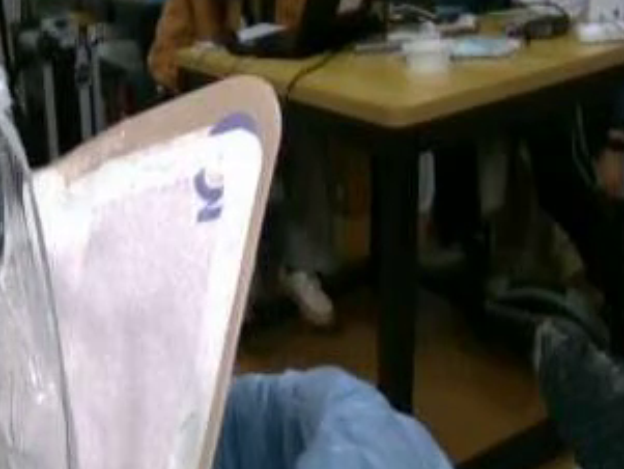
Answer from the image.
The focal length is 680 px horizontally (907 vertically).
Tell me the distance from the viewpoint to the point at (513, 293). Measure in cm. Round it. Leave out the unit.
Answer: 194
what is distance of the point at (401, 59) to the camera
Measure in cm. Round it. Leave out the unit.
Answer: 156
The point at (477, 52) vs the point at (195, 21): is the first one nearer the camera?
Answer: yes
Distance of the point at (500, 281) from the lens? Measure in cm. Round it. Leave out the unit.
Answer: 198
The point at (444, 357) is less than 90 centimeters from camera, true?
Answer: no
Has the point at (121, 15) got more than 100 centimeters of space between it and the camera?
Answer: yes
